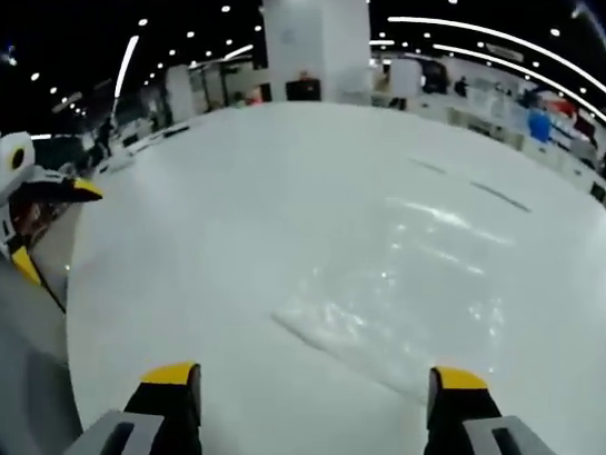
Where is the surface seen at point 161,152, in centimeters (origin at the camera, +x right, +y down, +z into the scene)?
(-48.8, -27.2, 68.4)

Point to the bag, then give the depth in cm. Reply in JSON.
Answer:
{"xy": [395, 293], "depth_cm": 16.9}

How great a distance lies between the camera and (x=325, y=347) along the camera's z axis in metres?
0.14

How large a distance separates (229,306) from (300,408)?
0.10m

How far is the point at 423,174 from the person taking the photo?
348 millimetres

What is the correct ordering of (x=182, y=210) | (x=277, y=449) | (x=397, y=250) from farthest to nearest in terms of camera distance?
(x=182, y=210), (x=397, y=250), (x=277, y=449)

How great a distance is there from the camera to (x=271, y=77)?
2.58m

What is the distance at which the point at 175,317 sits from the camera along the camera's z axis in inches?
6.48

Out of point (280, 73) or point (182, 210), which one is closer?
point (182, 210)

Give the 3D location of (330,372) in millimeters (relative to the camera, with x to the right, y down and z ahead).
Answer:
(17, 89, 124)

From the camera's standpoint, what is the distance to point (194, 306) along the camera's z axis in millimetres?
174

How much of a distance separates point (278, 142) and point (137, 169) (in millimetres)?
457

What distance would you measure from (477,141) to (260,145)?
2.244 ft

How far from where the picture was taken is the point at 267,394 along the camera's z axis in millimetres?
115

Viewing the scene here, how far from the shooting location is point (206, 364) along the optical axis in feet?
0.43

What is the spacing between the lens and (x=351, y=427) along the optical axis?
3.67 inches

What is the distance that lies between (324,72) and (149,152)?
2.02 meters

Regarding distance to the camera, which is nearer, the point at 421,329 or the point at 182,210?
the point at 421,329
